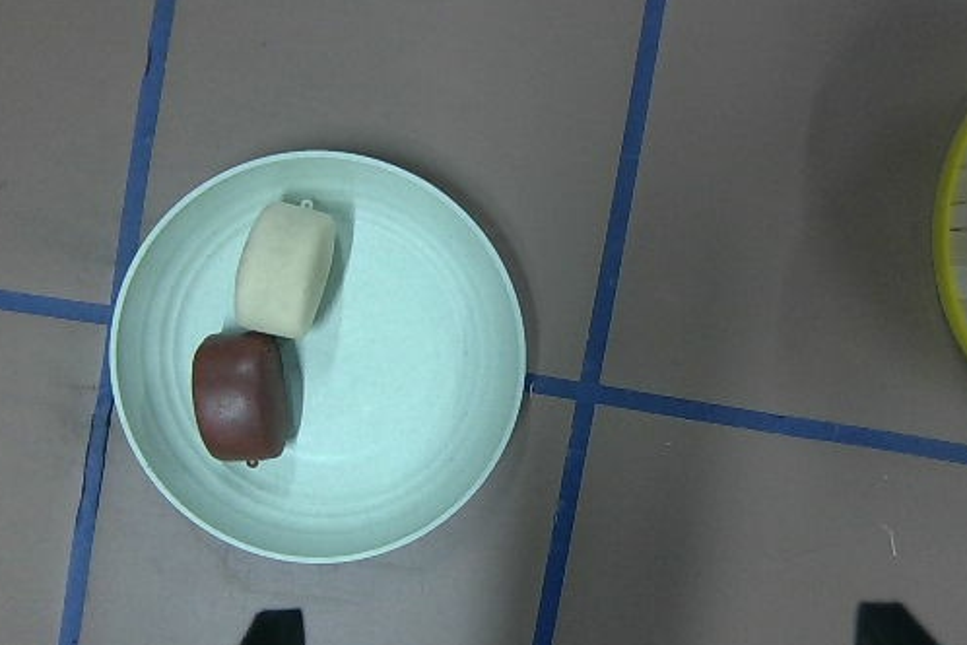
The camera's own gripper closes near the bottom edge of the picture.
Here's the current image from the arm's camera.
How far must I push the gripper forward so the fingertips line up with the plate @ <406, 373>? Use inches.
Close to 11.9 in.
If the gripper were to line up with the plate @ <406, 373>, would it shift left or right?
Hmm, left.
